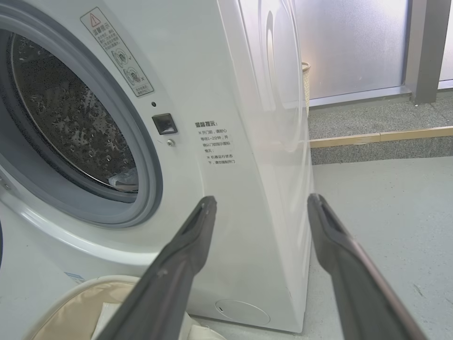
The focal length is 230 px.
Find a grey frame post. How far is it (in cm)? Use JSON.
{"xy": [431, 26], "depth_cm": 79.6}
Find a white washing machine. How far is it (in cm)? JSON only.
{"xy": [119, 89], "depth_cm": 23.6}
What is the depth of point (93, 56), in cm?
22.1
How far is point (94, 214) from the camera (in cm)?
40.0
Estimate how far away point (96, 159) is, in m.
0.439
